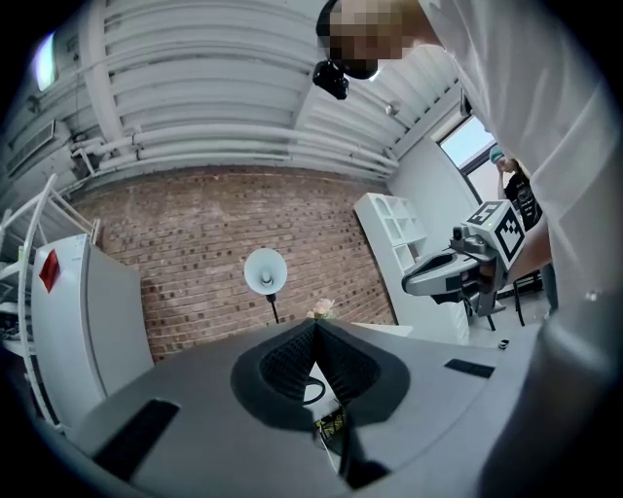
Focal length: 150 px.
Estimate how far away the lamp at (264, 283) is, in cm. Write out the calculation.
Actual size ≈ 12.7 cm
Opposite edges: (245, 280), (282, 287)
Apparent size = √((282 - 245)² + (287 - 280)²) = 38 px
Depth = focal length × actual size / apparent size = 150 × 12.7 / 38 = 50.1 cm
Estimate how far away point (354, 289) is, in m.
1.389
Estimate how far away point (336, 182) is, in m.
1.918
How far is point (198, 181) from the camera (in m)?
1.100
